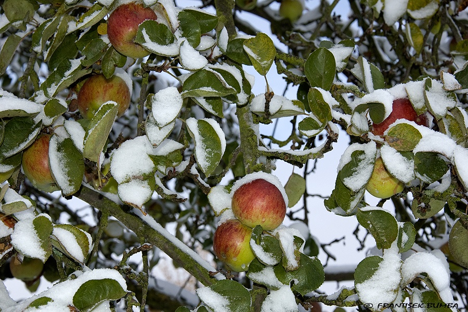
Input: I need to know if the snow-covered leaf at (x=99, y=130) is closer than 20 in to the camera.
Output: Nope
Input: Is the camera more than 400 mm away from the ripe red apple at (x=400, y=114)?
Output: Yep
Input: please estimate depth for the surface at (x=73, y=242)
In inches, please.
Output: 32 in
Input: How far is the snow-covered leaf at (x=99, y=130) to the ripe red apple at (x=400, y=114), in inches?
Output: 16 in
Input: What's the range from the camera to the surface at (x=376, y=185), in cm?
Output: 90 cm
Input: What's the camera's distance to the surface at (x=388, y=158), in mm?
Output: 822 mm
